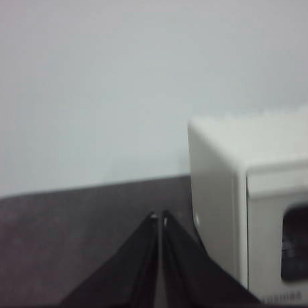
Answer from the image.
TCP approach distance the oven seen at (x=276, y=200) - 12.0 cm
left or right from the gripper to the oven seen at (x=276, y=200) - Right
